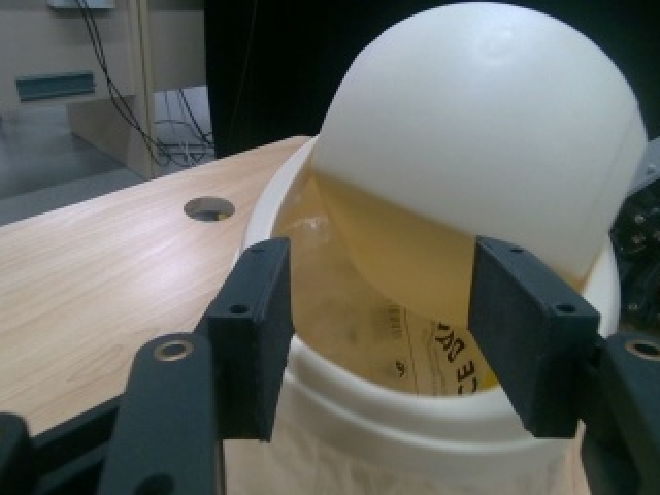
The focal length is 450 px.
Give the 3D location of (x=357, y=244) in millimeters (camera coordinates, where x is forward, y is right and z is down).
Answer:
(162, 10, -1)

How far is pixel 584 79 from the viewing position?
11.5cm

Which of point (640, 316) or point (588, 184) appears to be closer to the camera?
point (588, 184)

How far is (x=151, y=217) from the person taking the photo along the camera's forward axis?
0.417m

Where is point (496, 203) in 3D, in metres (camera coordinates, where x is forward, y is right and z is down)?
(0.119, 0.045, -0.012)

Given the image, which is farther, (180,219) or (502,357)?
(180,219)

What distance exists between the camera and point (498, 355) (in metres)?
0.087

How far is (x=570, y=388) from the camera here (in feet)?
0.239

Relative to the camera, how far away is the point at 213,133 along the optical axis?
150.6 centimetres

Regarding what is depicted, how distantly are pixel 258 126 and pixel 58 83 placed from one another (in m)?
0.579

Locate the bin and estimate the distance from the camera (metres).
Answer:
(415, 413), 0.109 metres

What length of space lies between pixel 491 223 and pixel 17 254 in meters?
0.365

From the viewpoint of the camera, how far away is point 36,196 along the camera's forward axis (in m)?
1.464

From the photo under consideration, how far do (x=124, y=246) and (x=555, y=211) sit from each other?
34.8 cm

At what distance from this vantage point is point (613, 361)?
6.3 centimetres

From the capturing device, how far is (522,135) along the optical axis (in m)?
0.116

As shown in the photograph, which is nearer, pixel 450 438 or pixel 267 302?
pixel 267 302

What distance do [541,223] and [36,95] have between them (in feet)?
4.934
